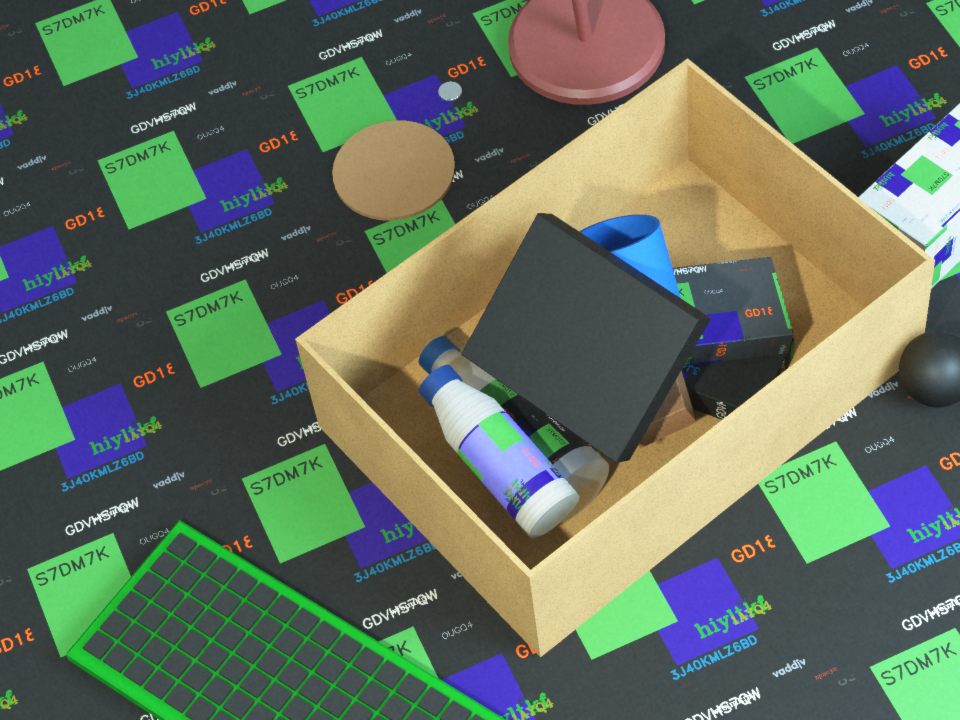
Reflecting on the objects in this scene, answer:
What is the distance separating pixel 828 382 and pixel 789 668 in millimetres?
208

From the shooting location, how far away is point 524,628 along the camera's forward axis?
5.247ft

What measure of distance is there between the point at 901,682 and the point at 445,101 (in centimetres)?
63.1

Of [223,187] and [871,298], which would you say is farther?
[223,187]

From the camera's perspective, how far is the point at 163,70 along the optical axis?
6.371 feet

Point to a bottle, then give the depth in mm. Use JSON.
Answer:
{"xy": [499, 453], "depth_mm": 1590}

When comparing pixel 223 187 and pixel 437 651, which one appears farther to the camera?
pixel 223 187

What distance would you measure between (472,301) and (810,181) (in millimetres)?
274

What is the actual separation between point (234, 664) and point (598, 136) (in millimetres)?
480

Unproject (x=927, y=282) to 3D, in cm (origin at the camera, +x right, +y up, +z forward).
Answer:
(32.3, 5.6, 164.1)

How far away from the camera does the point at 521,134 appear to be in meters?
1.87

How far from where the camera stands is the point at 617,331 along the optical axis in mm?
1571

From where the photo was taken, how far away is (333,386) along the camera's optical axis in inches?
63.99

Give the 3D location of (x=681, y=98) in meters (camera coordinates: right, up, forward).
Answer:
(0.157, 0.203, 1.769)

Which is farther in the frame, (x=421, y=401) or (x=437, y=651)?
(x=421, y=401)

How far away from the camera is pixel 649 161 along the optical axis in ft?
5.90

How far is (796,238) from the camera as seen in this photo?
1.77 m

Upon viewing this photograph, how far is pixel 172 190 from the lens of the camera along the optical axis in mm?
1869
